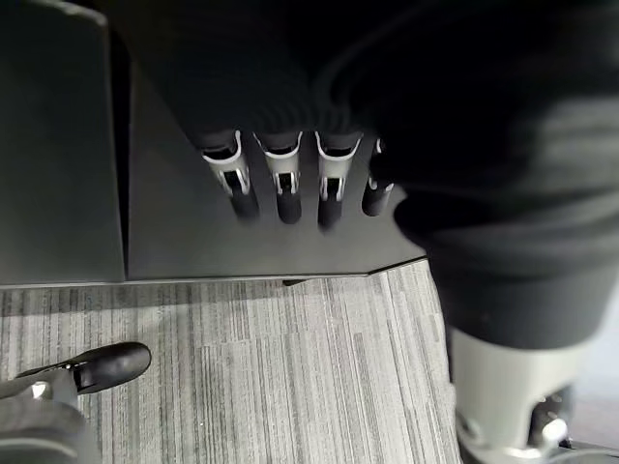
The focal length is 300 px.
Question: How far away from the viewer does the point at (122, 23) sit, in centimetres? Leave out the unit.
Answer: 6.0

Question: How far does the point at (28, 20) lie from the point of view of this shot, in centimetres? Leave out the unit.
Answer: 9.7

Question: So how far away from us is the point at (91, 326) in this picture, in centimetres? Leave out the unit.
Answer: 51.3

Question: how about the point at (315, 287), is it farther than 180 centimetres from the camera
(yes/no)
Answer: No

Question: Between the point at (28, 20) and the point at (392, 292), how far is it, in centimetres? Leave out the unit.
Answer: 87.8

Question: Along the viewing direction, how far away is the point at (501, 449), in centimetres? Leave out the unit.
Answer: 9.6

